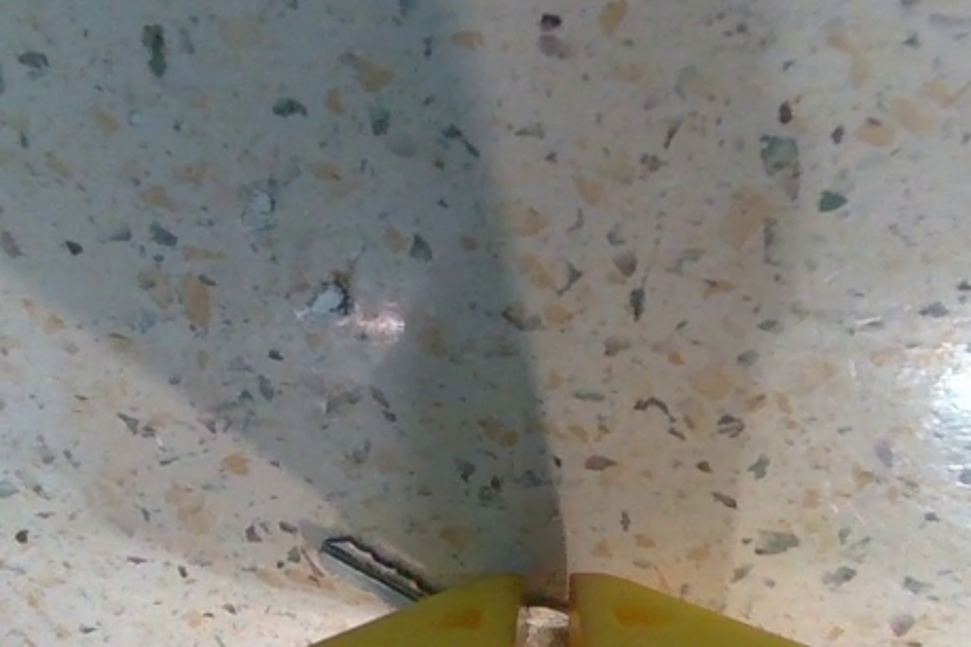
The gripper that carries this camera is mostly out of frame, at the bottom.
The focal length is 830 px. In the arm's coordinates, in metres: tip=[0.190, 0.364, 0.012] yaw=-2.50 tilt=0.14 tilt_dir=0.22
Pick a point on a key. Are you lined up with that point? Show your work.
Key: at (375, 565)
Going straight down, the gripper lands at: (550, 604)
Offset right in the picture ≈ -0.021 m
Offset up in the picture ≈ 0.004 m
Picture right, in the arm's axes = (cos(yaw), sin(yaw)) = (cos(-2.50), sin(-2.50)) = (-0.801, -0.598)
Picture up, in the arm's axes = (-sin(yaw), cos(yaw)) = (0.598, -0.801)
Move = offset right * picture right + offset up * picture up = -0.021 * (-0.801, -0.598) + 0.004 * (0.598, -0.801) = (0.019, 0.009) m
Target = tip + move = (0.190, 0.364) + (0.019, 0.009) = (0.209, 0.373) m
Distance to move = sqrt(0.019^2 + 0.009^2) = 0.021 m
Lined up (within 0.02 m)? 0.021 >= 0.02, so no
